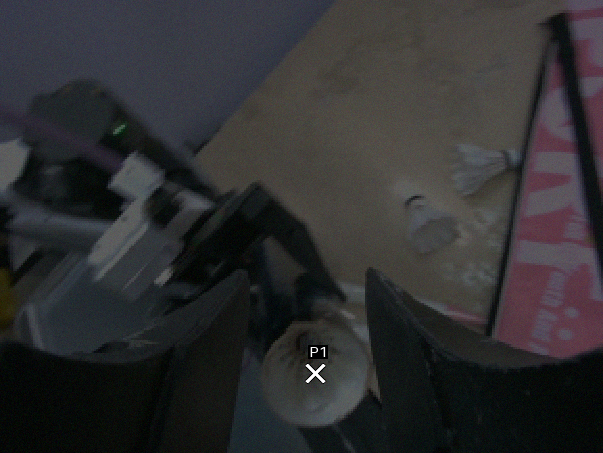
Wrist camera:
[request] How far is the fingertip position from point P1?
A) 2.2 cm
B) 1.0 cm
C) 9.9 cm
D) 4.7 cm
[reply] C
